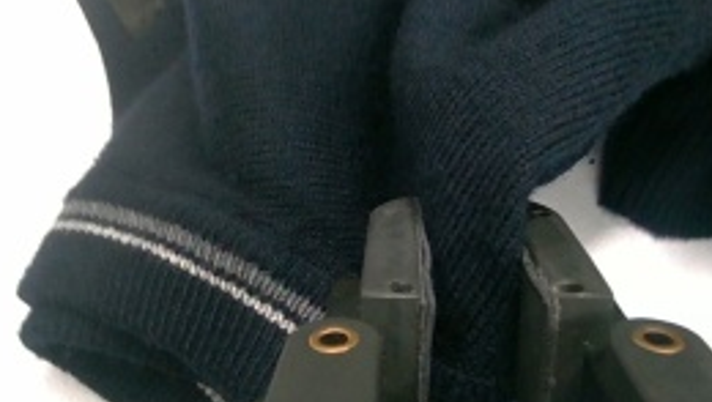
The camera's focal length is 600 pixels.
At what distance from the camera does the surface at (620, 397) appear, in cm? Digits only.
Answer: 6.2
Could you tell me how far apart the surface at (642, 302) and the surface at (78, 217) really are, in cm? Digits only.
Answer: 14.6
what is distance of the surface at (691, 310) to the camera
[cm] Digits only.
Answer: 16.6
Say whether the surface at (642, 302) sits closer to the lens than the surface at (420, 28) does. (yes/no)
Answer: no
